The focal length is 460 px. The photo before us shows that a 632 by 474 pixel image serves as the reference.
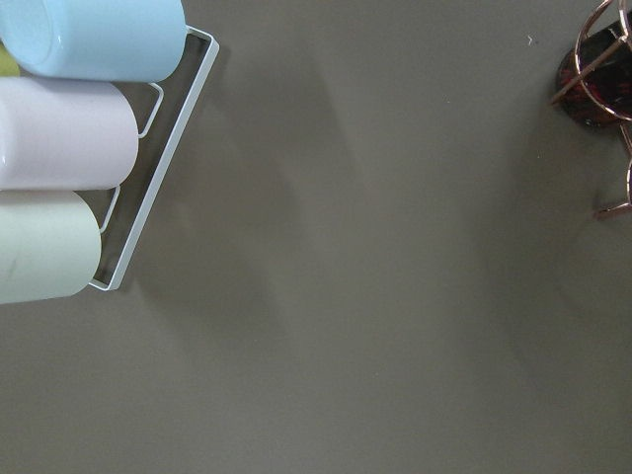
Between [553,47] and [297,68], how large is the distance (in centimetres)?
19.7

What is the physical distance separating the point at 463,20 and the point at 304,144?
15.6 centimetres

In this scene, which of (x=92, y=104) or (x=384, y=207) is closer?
(x=92, y=104)

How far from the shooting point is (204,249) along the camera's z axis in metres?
0.382

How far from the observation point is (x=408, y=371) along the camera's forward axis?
353 millimetres

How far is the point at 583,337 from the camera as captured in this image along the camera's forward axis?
33.5cm

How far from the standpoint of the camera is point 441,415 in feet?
1.140

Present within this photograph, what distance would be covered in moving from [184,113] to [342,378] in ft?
0.826

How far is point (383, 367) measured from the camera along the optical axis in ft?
1.167

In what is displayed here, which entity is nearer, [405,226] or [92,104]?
[92,104]

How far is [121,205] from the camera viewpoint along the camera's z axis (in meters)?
0.392

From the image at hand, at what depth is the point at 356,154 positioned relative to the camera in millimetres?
365

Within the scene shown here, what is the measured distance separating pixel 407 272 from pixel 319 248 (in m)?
0.071

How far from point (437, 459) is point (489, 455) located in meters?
0.038

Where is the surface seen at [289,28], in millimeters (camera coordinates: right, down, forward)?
(-22, -174, 378)

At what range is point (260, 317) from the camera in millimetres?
372

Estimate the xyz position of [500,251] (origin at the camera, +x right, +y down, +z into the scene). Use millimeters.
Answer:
(138, 9, 346)

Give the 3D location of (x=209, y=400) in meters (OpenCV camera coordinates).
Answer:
(-0.087, 0.132, 0.376)

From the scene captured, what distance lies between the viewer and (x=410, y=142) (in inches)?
14.14

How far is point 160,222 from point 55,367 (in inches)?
6.22
